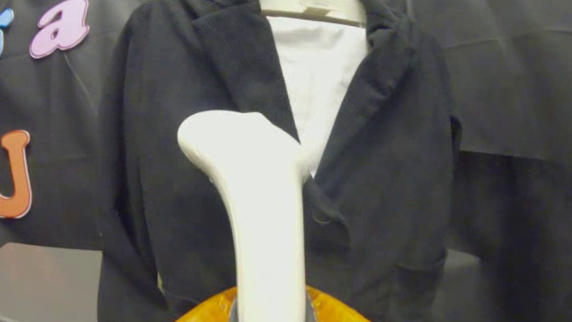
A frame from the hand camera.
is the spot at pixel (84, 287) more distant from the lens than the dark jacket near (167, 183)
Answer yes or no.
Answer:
Yes.
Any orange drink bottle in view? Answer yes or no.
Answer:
No.
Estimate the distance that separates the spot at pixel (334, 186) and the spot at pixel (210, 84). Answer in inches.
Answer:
5.9
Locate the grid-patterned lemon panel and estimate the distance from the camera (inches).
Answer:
Grid-patterned lemon panel not visible.
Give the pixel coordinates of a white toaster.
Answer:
Not visible.
